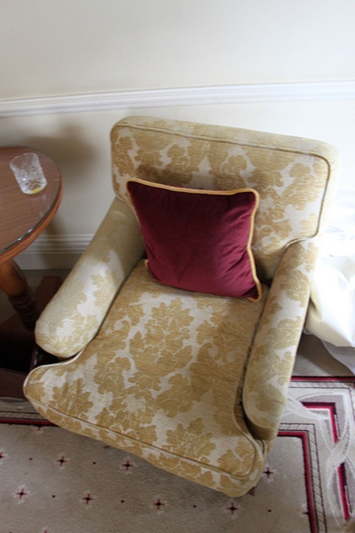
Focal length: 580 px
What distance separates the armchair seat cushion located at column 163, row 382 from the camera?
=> 61.4in.
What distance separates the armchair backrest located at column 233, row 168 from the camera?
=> 61.6in.
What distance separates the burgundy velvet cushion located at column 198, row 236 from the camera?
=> 61.7in.
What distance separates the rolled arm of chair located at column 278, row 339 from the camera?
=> 57.7in.
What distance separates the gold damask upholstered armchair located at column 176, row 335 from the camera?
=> 64.7in.
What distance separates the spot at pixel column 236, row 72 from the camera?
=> 67.7in.
